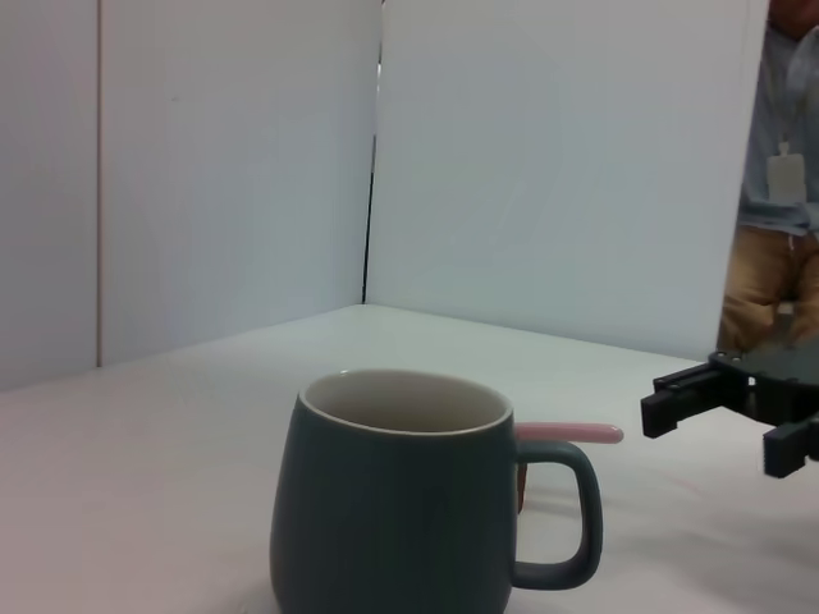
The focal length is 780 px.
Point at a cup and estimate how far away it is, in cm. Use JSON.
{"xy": [406, 498], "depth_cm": 24.6}
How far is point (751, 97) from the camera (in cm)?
75.7
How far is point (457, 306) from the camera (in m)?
0.917
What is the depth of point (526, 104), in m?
0.849
